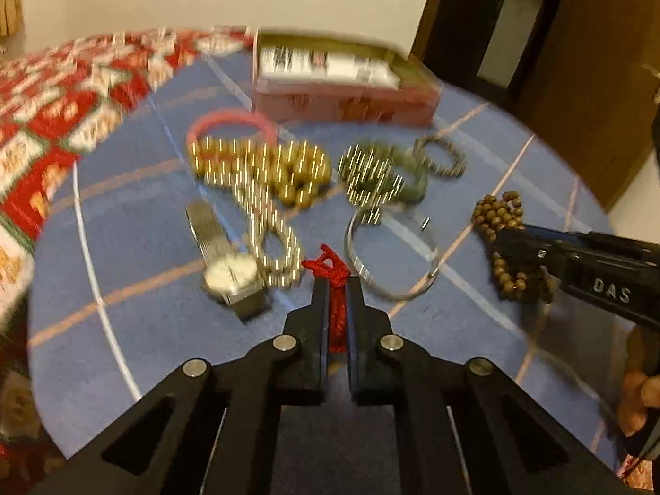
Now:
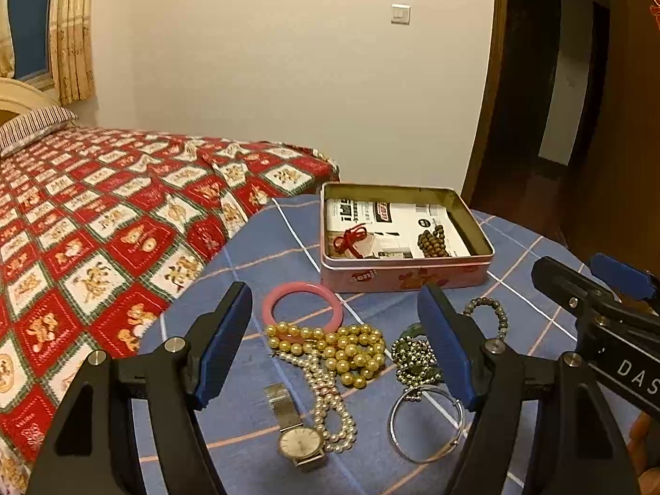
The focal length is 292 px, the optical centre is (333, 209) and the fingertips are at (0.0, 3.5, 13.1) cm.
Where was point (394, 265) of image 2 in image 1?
[333, 90]
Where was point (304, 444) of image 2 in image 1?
[236, 271]
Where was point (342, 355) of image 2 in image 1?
[278, 166]
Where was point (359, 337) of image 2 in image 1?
[298, 152]
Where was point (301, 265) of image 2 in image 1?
[230, 101]
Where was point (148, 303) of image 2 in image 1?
[63, 163]
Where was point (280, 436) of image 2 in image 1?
[205, 267]
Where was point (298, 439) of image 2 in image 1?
[227, 267]
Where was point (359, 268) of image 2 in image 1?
[294, 91]
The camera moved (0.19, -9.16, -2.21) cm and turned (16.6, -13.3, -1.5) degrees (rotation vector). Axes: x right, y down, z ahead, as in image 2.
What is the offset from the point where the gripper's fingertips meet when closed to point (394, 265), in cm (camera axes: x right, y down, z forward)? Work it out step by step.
Match in image 1: (333, 90)
Lens distortion: too large to triangulate
Depth ≈ 28.3 cm
Right of the camera ≈ 6.1 cm
Down from the camera ≈ 5.5 cm
From the fingertips = (right, down, depth) - fingertips = (6.1, 5.5, 28.3) - (0.0, 3.5, 13.1) = (6.1, 2.0, 15.2) cm
Between the fingers? no
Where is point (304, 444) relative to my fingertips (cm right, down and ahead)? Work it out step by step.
Match in image 1: (236, 271)
Lens distortion: too large to triangulate
Depth ≈ 15.1 cm
Right of the camera ≈ -2.0 cm
Down from the camera ≈ 16.0 cm
From the fingertips = (right, down, depth) - fingertips = (-2.0, 16.0, 15.1) - (0.0, 3.5, 13.1) = (-2.0, 12.5, 2.0) cm
Between the fingers? no
